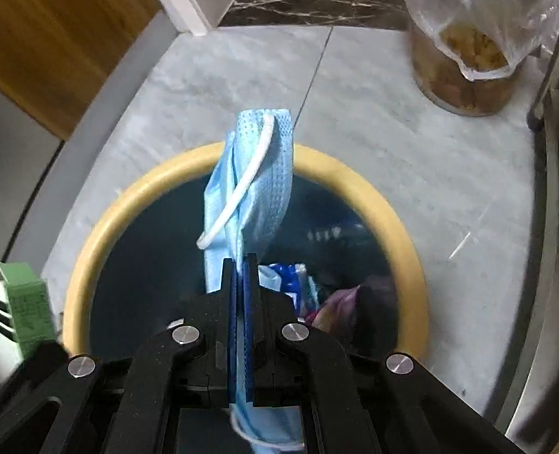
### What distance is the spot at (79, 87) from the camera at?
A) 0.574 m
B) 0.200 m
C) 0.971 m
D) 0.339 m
A

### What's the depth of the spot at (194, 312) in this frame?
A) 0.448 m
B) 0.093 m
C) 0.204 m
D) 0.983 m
B

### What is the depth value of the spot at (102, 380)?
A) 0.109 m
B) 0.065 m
B

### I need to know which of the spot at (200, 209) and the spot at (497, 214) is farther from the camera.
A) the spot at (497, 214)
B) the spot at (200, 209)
A

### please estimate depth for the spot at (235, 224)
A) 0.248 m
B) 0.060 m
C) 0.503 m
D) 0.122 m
D

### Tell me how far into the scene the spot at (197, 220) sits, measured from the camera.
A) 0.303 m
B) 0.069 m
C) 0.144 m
A

